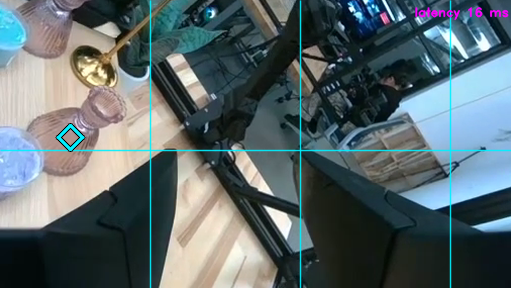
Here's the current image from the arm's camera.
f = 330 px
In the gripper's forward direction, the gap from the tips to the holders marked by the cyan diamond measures 18.7 cm.
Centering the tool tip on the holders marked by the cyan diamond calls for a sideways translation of 14.2 cm left.
